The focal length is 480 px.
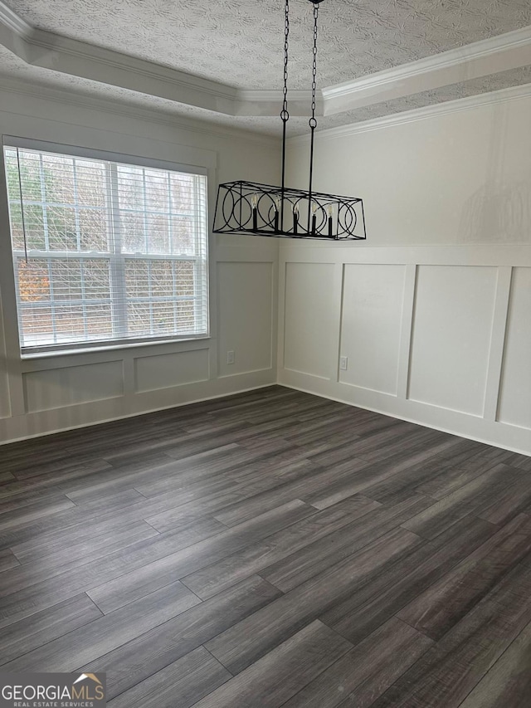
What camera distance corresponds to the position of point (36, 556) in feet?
7.04

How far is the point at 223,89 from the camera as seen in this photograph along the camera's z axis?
3725 millimetres

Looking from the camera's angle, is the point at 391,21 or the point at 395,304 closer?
the point at 391,21

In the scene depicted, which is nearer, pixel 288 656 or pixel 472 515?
pixel 288 656

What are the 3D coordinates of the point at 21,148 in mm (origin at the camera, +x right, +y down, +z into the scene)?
(-1656, -1389, 3227)

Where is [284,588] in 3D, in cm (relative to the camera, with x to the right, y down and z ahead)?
(8, 97, 197)

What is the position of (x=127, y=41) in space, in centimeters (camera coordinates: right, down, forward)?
(-85, -192, 293)

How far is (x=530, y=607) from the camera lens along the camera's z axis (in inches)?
74.0

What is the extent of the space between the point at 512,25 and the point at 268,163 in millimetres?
2433

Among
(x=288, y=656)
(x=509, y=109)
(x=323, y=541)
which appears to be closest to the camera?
(x=288, y=656)

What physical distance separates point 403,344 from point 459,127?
167cm

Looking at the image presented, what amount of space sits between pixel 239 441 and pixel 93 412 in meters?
1.24

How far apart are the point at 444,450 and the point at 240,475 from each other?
1.50m

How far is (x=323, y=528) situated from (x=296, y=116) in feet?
10.3

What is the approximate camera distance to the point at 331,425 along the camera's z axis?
3.90 meters

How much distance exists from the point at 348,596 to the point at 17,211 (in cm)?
312

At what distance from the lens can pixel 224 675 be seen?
155 centimetres

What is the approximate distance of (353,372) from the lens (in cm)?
442

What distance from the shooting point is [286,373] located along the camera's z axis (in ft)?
16.7

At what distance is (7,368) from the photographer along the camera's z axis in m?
3.34

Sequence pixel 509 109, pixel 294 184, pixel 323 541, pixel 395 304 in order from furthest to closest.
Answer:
pixel 294 184 > pixel 395 304 > pixel 509 109 > pixel 323 541

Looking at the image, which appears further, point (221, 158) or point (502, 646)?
point (221, 158)

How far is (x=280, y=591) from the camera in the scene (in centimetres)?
195
